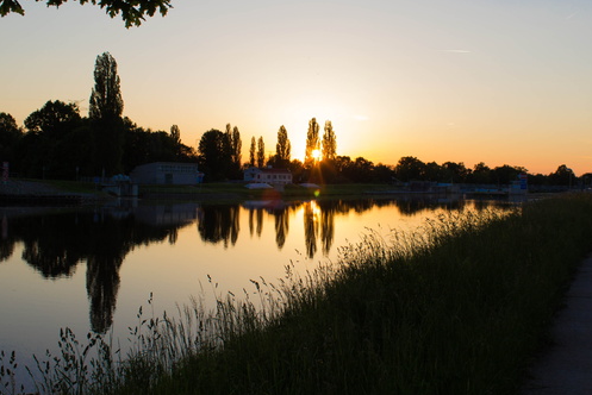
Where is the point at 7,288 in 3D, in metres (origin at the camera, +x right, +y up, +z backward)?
(-6.63, -2.09, -13.18)

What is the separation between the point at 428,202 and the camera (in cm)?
6497

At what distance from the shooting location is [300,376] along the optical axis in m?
4.07

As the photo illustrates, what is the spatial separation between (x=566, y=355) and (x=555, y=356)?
0.38ft

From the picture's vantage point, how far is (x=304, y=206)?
2303 inches

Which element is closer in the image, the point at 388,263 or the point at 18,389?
the point at 18,389

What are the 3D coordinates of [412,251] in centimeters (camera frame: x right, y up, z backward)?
(217, -100, -1023)

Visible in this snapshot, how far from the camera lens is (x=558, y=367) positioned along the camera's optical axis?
515cm

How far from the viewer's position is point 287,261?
1701 cm

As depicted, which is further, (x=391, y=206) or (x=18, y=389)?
(x=391, y=206)

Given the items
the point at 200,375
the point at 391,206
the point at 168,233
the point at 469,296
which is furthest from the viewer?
the point at 391,206

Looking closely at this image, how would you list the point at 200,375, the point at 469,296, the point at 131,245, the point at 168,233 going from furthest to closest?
the point at 168,233 → the point at 131,245 → the point at 469,296 → the point at 200,375

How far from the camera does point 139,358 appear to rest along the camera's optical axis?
5310 mm

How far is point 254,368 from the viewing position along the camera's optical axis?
4.36 meters

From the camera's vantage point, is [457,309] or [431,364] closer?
[431,364]

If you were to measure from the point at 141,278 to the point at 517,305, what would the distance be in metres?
10.4

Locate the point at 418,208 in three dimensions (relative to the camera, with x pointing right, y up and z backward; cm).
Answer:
(1095, -100, -4897)

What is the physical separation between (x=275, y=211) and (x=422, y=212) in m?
12.9

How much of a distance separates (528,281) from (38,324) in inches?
323

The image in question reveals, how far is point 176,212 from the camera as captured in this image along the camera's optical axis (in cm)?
4378

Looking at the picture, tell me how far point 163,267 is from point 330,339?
40.8ft

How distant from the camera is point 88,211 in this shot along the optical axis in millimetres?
43154

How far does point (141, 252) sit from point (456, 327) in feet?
51.3
